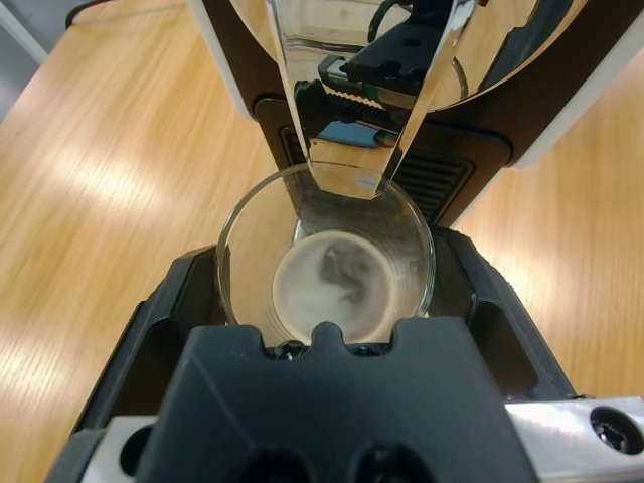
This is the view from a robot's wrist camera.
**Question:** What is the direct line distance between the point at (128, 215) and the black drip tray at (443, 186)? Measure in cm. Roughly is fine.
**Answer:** 23

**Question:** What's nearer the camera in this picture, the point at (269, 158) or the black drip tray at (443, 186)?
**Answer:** black drip tray at (443, 186)

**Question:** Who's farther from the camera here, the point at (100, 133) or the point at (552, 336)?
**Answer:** point at (100, 133)

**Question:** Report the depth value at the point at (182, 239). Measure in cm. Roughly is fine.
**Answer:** 22

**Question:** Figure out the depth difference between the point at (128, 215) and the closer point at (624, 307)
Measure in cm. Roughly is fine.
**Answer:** 5

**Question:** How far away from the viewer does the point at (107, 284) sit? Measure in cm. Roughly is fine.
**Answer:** 22

